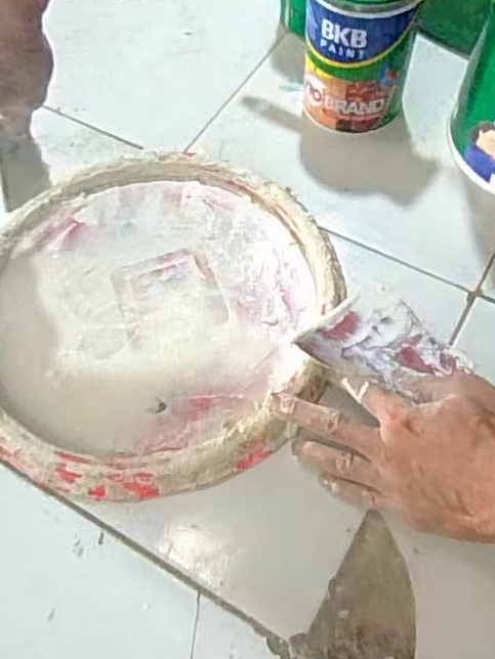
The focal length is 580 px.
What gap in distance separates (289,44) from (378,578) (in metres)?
0.535

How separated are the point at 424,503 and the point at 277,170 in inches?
13.24

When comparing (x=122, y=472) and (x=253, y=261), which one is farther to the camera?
(x=253, y=261)

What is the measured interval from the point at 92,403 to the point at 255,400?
4.82 inches

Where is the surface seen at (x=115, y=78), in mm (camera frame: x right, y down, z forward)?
(-135, -258, 604)

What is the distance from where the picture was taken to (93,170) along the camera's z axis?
1.741 ft

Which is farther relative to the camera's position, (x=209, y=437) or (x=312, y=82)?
(x=312, y=82)

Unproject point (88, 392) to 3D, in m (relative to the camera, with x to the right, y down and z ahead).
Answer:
(-0.121, 0.048, 0.448)

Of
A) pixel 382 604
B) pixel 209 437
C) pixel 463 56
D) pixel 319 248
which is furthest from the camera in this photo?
pixel 463 56

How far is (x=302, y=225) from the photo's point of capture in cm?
49.6

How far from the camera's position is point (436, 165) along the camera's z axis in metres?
0.548

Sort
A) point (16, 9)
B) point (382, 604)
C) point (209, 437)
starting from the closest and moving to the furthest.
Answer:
point (16, 9)
point (382, 604)
point (209, 437)

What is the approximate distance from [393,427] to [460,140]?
31.4 centimetres

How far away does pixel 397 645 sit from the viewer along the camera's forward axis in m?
0.361

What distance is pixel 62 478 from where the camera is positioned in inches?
16.12

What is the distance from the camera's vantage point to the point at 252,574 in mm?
427

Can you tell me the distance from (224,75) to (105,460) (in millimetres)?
429

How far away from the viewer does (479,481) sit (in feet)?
1.047

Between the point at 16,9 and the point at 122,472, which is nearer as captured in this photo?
the point at 16,9

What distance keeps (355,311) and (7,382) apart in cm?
26.7

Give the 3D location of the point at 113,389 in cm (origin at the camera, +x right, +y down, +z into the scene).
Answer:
(-10.3, 4.6, 45.0)

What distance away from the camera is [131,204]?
53.3 centimetres

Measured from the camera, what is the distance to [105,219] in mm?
527
